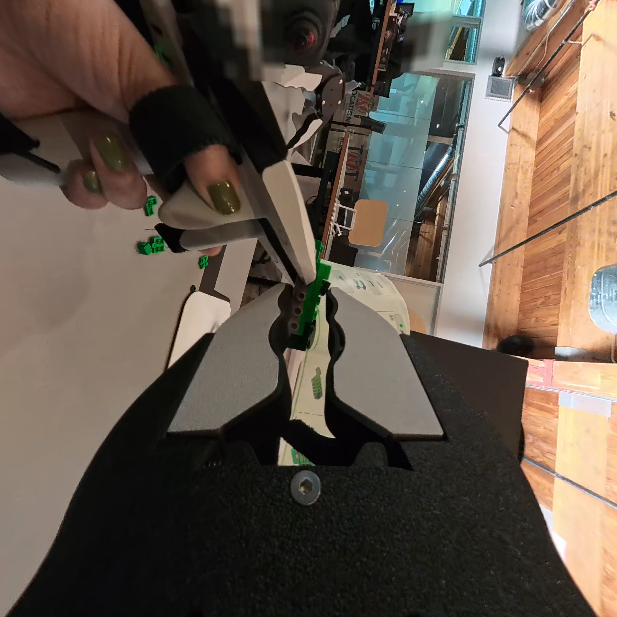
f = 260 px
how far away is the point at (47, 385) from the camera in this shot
19.9 cm
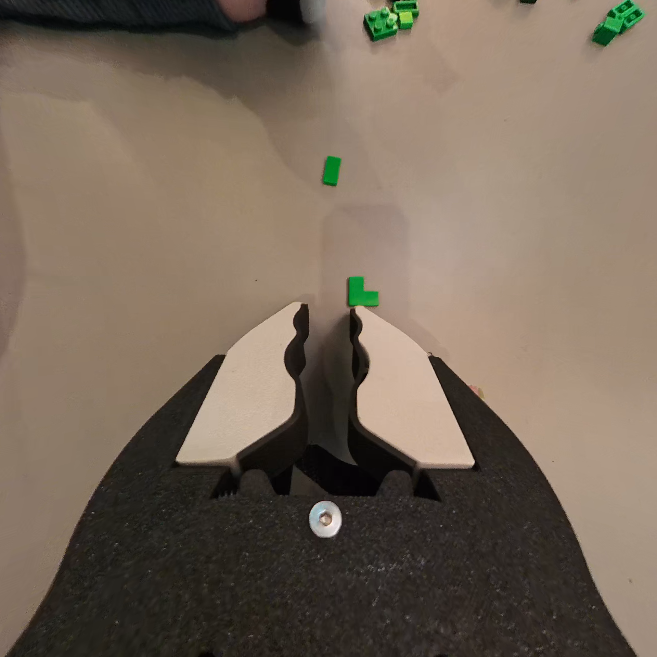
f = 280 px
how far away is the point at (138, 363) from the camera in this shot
14.3 cm
